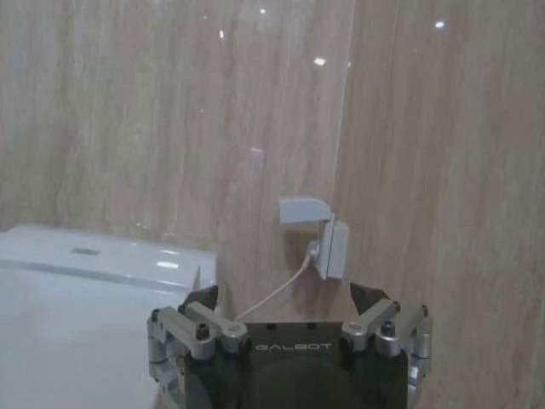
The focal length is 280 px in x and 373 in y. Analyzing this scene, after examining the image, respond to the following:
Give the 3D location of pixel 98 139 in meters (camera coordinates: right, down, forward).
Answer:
(-0.420, -0.122, 0.654)

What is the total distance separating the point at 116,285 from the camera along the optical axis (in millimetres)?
384

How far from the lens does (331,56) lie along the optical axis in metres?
0.715

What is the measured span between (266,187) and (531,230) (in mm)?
521

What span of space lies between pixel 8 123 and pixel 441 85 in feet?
2.897

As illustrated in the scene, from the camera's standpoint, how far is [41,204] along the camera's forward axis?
2.132ft

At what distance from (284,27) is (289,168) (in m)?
0.267

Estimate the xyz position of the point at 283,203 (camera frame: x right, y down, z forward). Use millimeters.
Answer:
(21, -7, 572)

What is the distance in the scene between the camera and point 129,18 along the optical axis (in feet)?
2.136

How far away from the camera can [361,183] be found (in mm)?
571

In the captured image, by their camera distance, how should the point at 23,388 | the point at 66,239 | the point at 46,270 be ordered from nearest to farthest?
the point at 23,388 < the point at 46,270 < the point at 66,239

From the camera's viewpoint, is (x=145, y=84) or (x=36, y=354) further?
(x=145, y=84)

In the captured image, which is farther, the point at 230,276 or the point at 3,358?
the point at 230,276

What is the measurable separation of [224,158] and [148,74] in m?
0.234

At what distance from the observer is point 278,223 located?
703 mm

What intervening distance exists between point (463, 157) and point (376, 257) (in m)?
0.198

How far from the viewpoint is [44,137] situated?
2.101 feet

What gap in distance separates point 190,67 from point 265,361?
26.18 inches

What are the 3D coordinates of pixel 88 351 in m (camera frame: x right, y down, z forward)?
(-0.212, 0.124, 0.313)

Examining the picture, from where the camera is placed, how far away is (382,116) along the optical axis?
1.757 feet

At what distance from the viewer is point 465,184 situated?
1.072ft

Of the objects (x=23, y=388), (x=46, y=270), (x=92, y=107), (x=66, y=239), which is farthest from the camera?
(x=92, y=107)

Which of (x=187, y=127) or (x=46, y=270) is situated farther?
(x=187, y=127)
